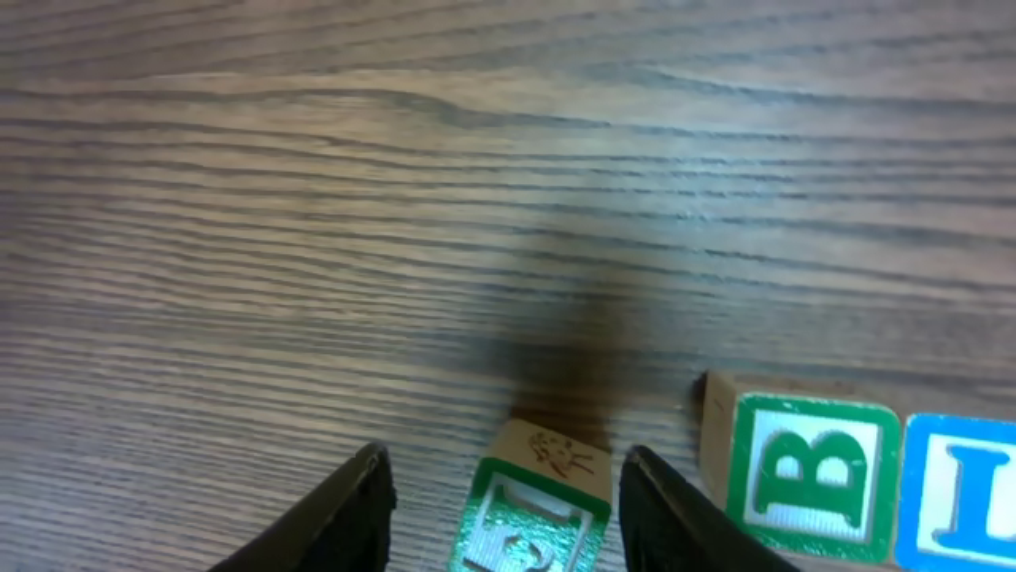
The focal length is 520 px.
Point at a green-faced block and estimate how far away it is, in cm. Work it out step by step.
Position in the image: (532, 517)
Edge pixels: (470, 491), (604, 531)
Apparent size = sqrt((604 - 470)^2 + (531 - 491)^2) = 140 px
Actual size: about 2.8 cm
Depth = focal length * actual size / apparent size = 520 * 2.8 / 140 = 10.4 cm
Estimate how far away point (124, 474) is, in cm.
16.4
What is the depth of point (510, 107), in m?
0.139
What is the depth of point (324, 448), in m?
0.151
